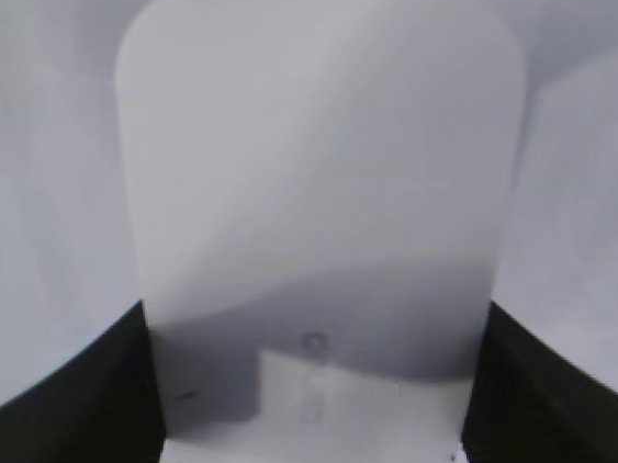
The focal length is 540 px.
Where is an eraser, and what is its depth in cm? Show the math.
Position in the image: (321, 187)
Opposite edges: (135, 237), (496, 237)
Size in pixels = 496 - 135 = 361 px
Actual size ~ 6.2 cm
Distance = focal length * actual size / size in pixels = 540 * 6.2 / 361 = 9.3 cm
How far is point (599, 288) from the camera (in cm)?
22.1
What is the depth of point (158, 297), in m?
0.098
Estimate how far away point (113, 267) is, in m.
0.217
